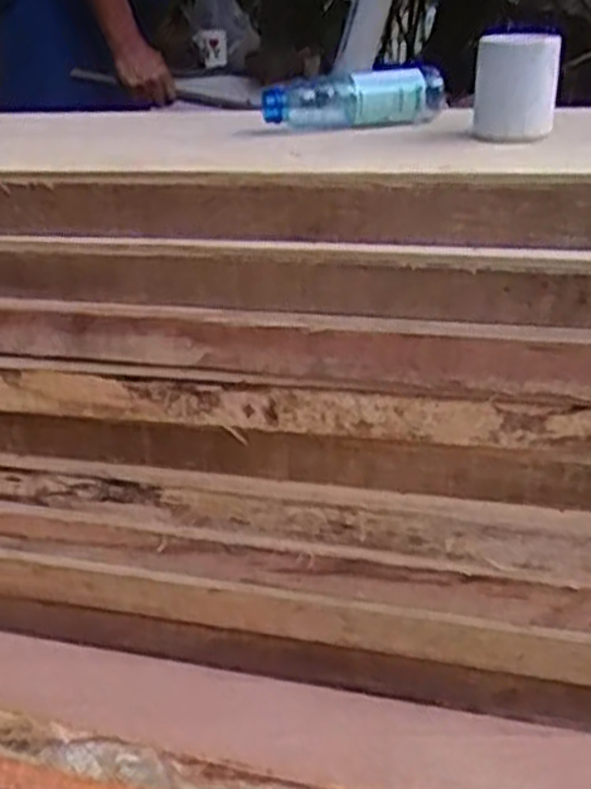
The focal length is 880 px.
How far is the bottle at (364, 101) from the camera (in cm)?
106.6
